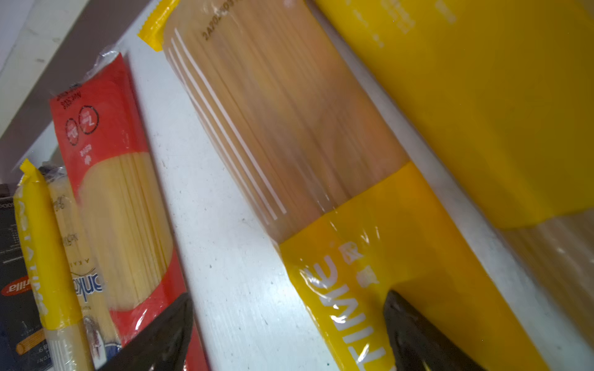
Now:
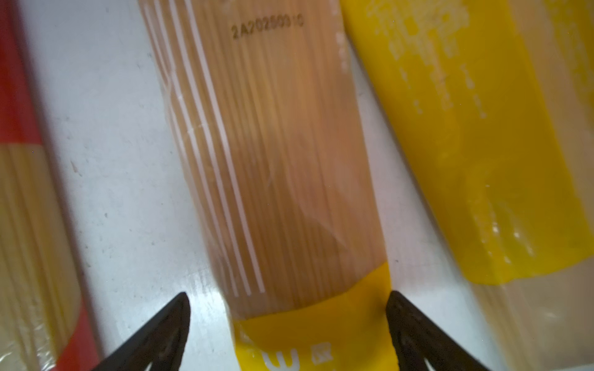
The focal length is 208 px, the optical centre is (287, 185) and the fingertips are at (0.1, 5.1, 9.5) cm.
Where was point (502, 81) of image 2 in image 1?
out of view
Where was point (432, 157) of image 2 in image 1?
[408, 88]
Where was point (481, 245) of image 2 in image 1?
[496, 181]
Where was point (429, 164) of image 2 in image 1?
[409, 97]
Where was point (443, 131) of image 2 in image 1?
[410, 56]
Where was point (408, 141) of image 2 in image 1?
[384, 79]
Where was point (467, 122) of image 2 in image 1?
[434, 36]
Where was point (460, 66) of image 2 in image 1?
out of view
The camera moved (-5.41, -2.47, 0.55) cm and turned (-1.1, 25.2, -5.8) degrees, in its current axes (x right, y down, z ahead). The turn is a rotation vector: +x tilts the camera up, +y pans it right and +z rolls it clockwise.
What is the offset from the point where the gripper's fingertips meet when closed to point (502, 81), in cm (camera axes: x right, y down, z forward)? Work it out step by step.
In image 1: out of view, so can't triangulate
Depth by eye ~ 8.3 cm
Right of the camera ~ 8.6 cm
Down from the camera ~ -3.9 cm
From the fingertips = (right, down, depth) - fingertips = (8.6, -3.9, 8.3) - (0.1, 5.1, 9.5) = (8.5, -9.0, -1.2) cm
Between the fingers? no
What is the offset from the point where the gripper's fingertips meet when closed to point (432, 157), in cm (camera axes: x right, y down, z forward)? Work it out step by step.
In image 1: (408, 88)
Lens distortion: small
Without the rotation = (408, 88) rotated by (1.1, -25.2, 5.8) degrees = (313, 104)
Shift in x = 313 - 432 = -119 px
Pixels from centre = 313 - 287 = 26 px
Depth = (focal length * move right - pixels from centre * move ahead) / shift = (208 * (-5.41) - 26 * 0.55) / (-119) = (-1125.28 - 14.3) / (-119) = -1139.58 / (-119) = 9.6 cm
Right of the camera = (x - centre x) * depth / focal length = (432 - 287) * 9.6 / 208 = 6.7 cm
Down from the camera = (y - centre y) * depth / focal length = (157 - 185) * 9.6 / 208 = -1.3 cm
From the fingertips = (right, down, depth) - fingertips = (6.7, -1.3, 9.6) - (0.1, 5.1, 9.5) = (6.6, -6.4, 0.1) cm
Between the fingers? no
